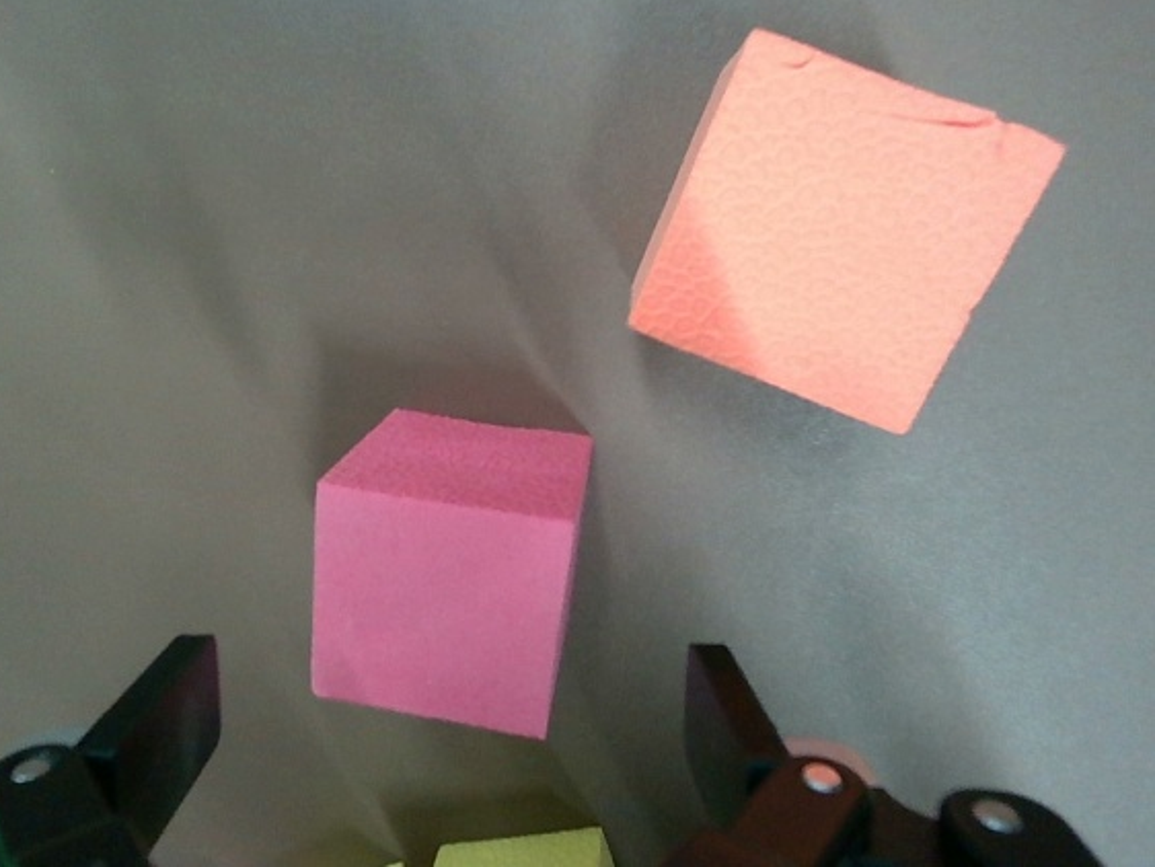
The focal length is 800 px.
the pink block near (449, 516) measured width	6.1 cm
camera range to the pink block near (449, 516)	18.1 cm
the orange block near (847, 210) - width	6.0 cm
